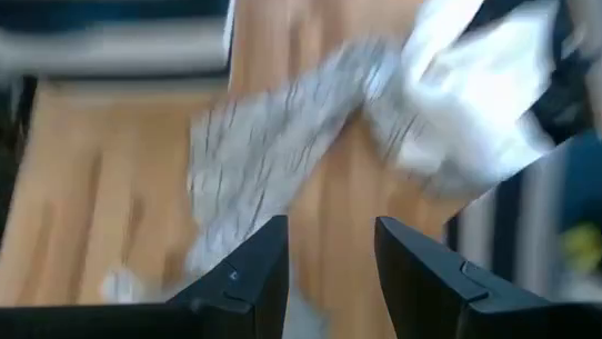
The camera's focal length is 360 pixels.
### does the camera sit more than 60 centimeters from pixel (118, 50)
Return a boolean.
false

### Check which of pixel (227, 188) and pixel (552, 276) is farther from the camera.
pixel (227, 188)

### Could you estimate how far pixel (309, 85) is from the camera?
roughly 46.8 centimeters

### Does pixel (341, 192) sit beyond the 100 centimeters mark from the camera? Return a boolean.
false

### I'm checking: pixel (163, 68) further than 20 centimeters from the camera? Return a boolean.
true

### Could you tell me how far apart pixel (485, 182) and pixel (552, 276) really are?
roughly 23.0 centimeters

